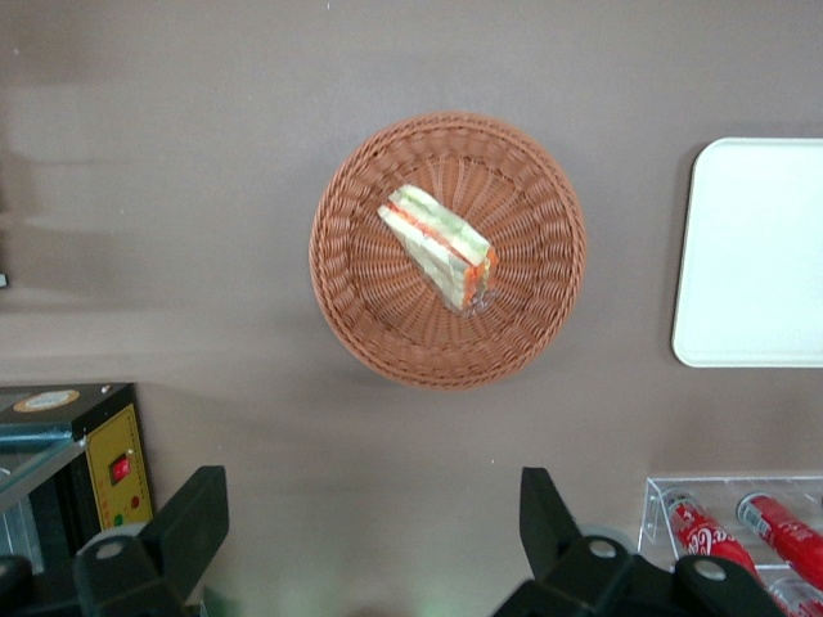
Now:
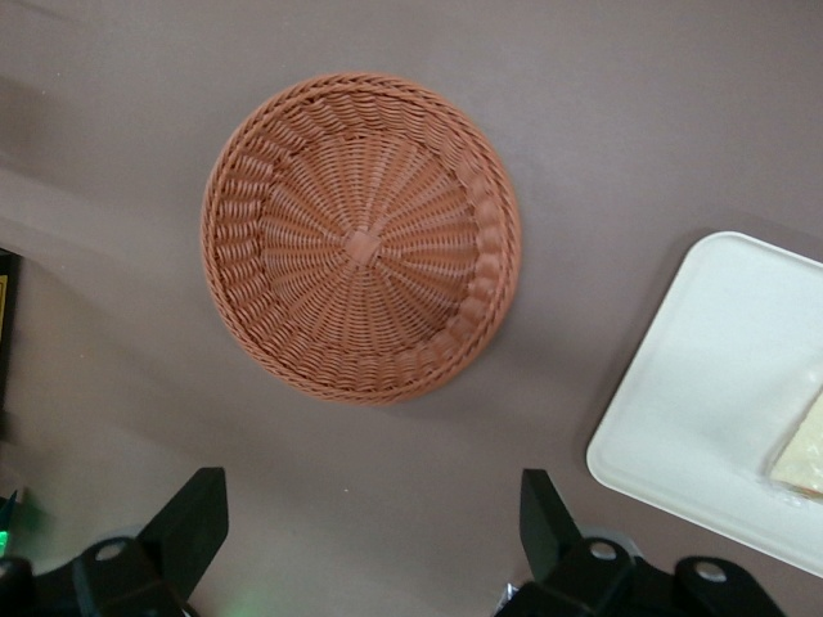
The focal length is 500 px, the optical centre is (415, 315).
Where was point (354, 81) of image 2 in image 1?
[408, 127]
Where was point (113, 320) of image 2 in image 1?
[240, 404]
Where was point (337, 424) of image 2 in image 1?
[468, 410]
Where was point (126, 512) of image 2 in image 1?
[305, 566]
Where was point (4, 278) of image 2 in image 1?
[131, 406]
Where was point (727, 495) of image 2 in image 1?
[785, 336]
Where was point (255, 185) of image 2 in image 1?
[341, 240]
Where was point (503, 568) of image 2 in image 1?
[639, 468]
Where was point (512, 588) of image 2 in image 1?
[652, 480]
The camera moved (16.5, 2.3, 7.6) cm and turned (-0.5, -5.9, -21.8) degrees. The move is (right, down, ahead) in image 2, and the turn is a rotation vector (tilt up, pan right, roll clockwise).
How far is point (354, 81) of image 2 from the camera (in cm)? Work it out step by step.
Same point in image 1: (408, 127)
Lens distortion: small
Corrected for the turn = (408, 127) rotated by (0.5, 5.9, 21.8) degrees = (531, 141)
Parallax in x = 531 − 354 = 177 px
Pixels from centre = 531 − 415 = 116 px
Depth = (focal length × move right − pixels from centre × move ahead) / parallax = (500 × 16.5 − 116 × 7.6) / 177 = (8250 − 881.6) / 177 = 7368.4 / 177 = 41.6 cm
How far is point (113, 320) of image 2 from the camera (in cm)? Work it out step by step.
Same point in image 1: (240, 404)
Lens distortion: small
Corrected for the turn = (240, 404) rotated by (0.5, 5.9, 21.8) degrees = (276, 337)
Parallax in x = 276 − 113 = 163 px
Pixels from centre = 276 − 415 = -139 px
Depth = (focal length × move right − pixels from centre × move ahead) / parallax = (500 × 16.5 − (-139) × 7.6) / 163 = (8250 − (-1056.4)) / 163 = 9306.4 / 163 = 57.1 cm
